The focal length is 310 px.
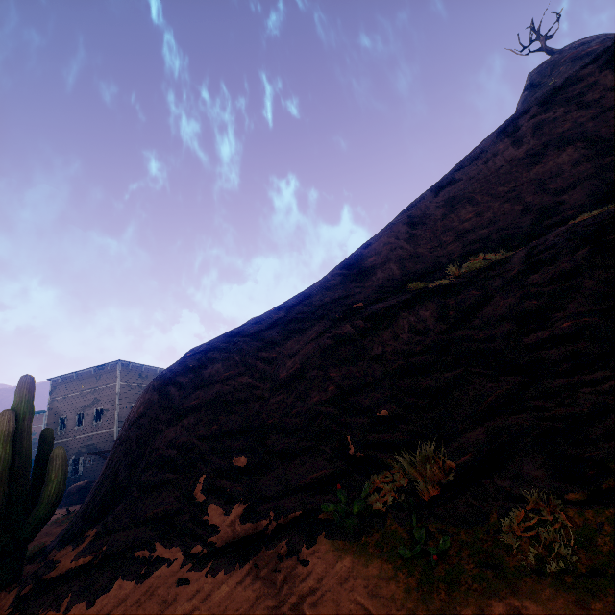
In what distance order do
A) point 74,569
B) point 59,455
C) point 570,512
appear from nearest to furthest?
1. point 570,512
2. point 74,569
3. point 59,455

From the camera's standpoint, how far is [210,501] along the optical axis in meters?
5.40

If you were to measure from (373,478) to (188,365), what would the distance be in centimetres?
790

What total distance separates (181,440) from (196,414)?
0.83 meters

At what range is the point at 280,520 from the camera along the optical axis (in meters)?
4.47

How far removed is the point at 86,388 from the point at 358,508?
111ft

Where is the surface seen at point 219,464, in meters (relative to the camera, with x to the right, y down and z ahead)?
(-1.80, 3.22, 6.29)

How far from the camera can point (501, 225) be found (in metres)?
9.86

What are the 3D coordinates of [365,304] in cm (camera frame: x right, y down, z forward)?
(180, -10, 950)

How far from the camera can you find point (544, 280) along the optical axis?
5.97m

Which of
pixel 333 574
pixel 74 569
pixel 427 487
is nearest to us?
pixel 333 574

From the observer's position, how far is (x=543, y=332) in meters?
5.20

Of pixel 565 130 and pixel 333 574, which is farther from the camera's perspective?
pixel 565 130

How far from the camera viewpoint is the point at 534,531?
288cm

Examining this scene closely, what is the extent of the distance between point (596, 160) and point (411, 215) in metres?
5.50

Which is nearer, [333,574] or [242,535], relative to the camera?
[333,574]

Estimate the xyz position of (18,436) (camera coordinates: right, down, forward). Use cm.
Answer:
(-618, 276, 658)

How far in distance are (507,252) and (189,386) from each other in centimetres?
1025

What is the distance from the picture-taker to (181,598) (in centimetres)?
362

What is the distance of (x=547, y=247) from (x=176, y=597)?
28.6 ft

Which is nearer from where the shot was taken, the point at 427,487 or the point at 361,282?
the point at 427,487

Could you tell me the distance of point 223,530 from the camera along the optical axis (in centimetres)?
463

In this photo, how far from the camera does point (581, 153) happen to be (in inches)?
366
